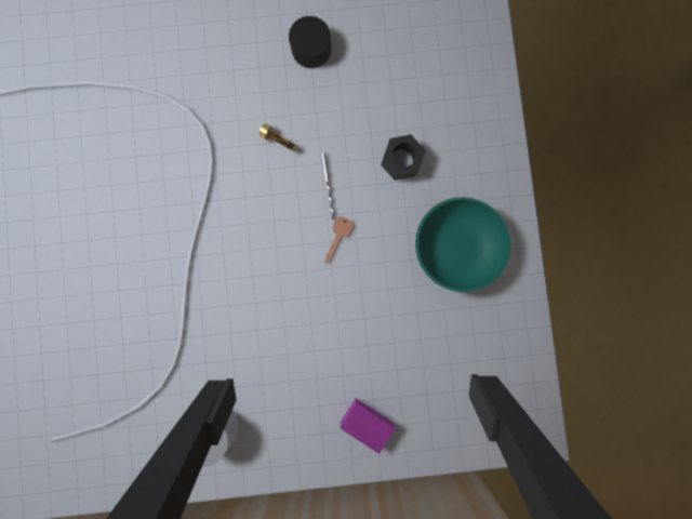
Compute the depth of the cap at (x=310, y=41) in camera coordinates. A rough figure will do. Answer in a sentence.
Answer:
The cap at (x=310, y=41) has a depth from the camera of 355 mm.
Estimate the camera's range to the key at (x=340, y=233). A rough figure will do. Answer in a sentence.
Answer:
Seen from the camera, the key at (x=340, y=233) lies at a depth of 364 mm.
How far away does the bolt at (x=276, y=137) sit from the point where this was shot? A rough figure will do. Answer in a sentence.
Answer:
Seen from the camera, the bolt at (x=276, y=137) lies at a depth of 361 mm.
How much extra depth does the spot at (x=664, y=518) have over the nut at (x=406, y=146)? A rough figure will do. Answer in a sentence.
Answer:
Relative to the camera, the spot at (x=664, y=518) is deeper than the nut at (x=406, y=146) by 729 mm.
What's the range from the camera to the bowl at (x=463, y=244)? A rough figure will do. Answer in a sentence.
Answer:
In this image, the depth of the bowl at (x=463, y=244) is roughly 363 mm.
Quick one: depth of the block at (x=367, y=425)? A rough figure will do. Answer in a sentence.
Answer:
The block at (x=367, y=425) appears at a camera distance of 342 mm.
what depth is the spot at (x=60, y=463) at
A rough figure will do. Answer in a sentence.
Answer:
The image puts the spot at (x=60, y=463) at a depth of 354 mm.
